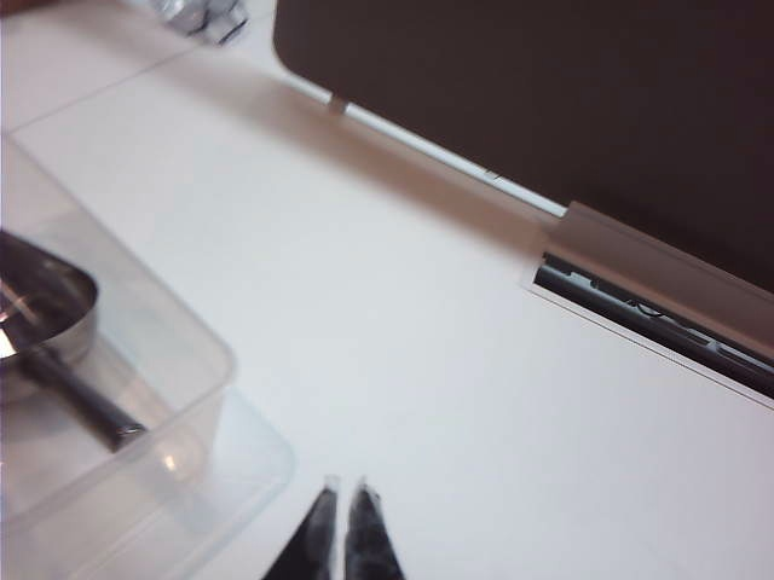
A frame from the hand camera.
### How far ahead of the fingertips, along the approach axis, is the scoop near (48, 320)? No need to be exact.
Around 23 cm

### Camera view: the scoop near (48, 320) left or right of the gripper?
Left

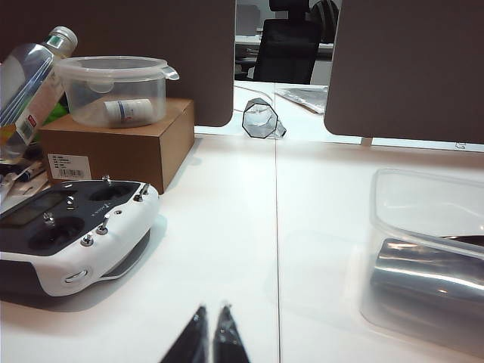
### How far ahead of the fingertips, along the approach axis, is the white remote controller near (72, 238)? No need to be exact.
Around 17 cm

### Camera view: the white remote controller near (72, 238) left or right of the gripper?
Left

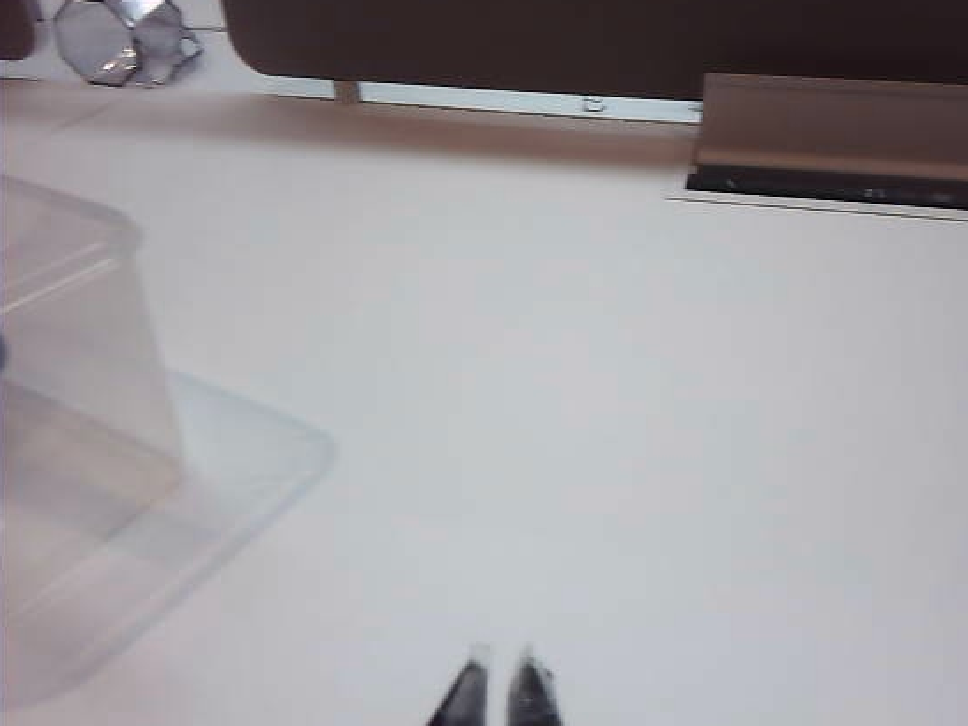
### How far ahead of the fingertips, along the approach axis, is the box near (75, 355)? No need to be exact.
Around 16 cm

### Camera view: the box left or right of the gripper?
Left

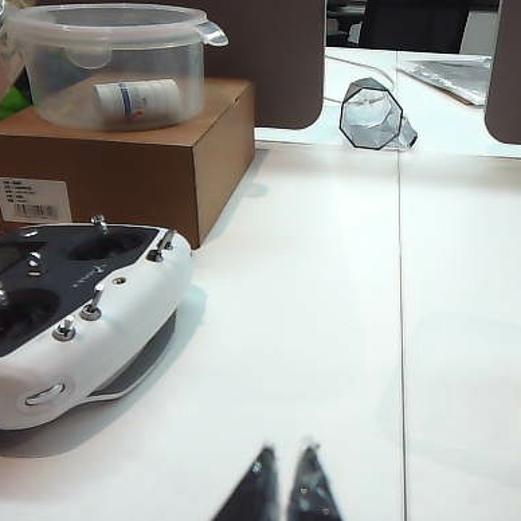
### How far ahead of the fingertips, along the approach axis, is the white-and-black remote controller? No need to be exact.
Around 18 cm

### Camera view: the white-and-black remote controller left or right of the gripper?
Left

